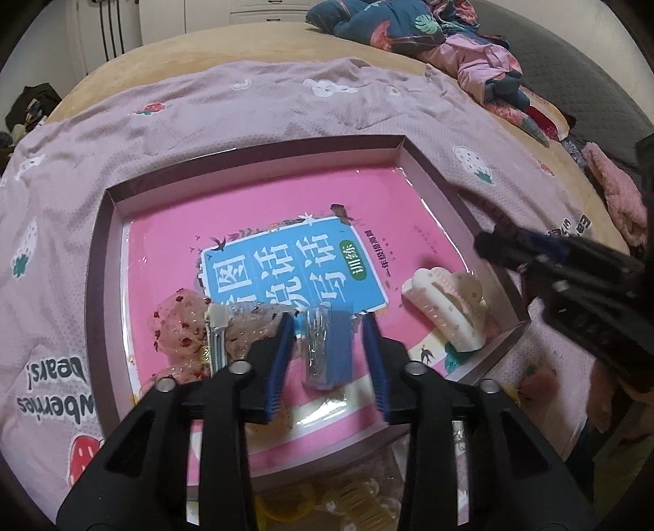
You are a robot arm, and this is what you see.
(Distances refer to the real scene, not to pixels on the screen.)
distance from the point at (347,87) to the point at (377,252) is roughly 32 centimeters
From the lens, the point at (430,304) is about 16 centimeters away.
Of the point at (347,87) and the point at (417,264), the camera is closer to the point at (417,264).
